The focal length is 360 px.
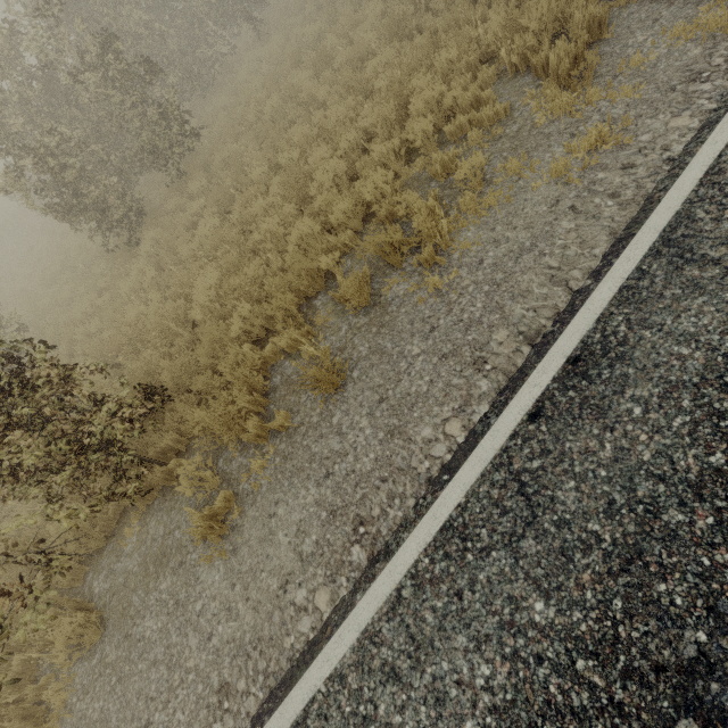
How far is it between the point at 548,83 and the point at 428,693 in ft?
22.6

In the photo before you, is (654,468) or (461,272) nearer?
(654,468)

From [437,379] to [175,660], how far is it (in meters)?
4.04

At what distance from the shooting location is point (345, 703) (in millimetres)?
2725

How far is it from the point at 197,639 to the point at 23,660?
9.98 ft

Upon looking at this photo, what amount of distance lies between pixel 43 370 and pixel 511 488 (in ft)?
18.4

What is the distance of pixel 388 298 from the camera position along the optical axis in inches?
187

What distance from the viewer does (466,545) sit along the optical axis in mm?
2807

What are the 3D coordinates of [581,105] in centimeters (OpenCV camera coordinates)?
(273, -324, 456)

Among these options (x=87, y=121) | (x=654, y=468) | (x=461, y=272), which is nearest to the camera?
(x=654, y=468)

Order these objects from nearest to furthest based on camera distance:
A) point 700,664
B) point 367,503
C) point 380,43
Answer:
point 700,664 → point 367,503 → point 380,43

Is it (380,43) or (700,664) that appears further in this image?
(380,43)

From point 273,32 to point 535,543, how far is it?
68.6 ft

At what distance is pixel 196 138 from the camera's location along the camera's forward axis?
35.0ft

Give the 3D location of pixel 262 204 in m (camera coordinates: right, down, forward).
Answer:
(-2.08, -3.26, 7.43)

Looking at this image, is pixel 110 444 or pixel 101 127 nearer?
pixel 110 444

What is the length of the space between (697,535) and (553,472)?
2.71ft

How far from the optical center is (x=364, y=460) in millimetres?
3812

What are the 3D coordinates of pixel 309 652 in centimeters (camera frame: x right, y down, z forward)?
(-46, 246, 310)

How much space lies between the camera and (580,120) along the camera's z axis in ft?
14.8

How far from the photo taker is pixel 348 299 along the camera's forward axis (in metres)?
5.00

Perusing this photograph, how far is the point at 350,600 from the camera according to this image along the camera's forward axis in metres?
3.13

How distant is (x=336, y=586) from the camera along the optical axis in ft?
10.9
